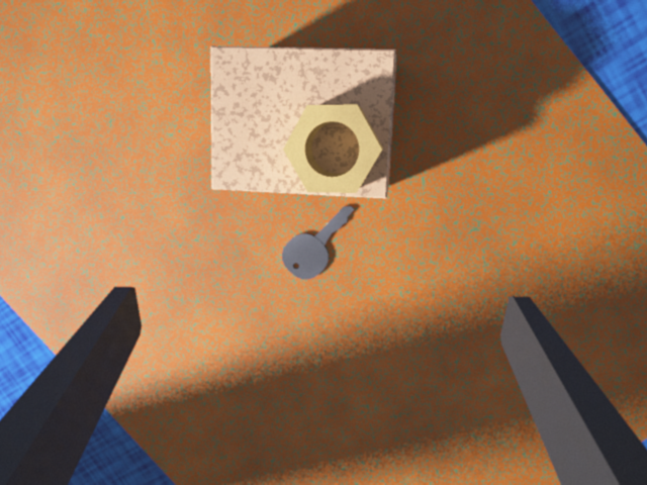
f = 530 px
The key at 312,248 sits 32.5 centimetres from the camera.
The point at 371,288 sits 32.9 centimetres from the camera.
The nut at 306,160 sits 23.9 centimetres from the camera.
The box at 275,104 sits 25.6 centimetres from the camera.
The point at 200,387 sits 35.9 centimetres from the camera.
